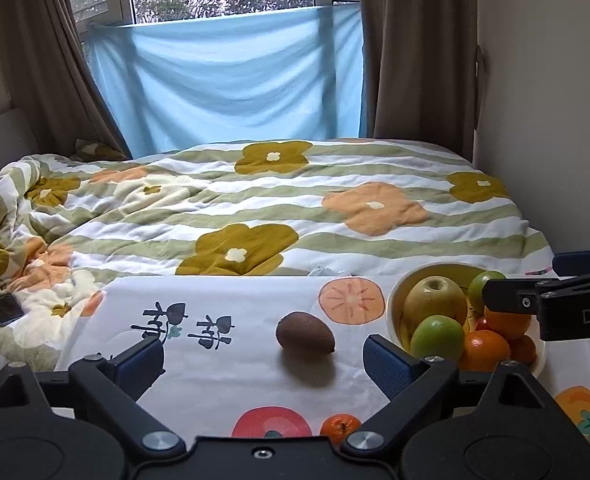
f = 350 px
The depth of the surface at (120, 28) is 1.27 m.
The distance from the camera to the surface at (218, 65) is 1.44 m.
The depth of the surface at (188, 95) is 1.50 m.
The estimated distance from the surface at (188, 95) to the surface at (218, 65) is 0.21 m.
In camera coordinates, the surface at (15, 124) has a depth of 1.18 m.
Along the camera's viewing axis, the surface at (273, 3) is 1.31 m out.
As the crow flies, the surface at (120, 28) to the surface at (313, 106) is 1.02 m.
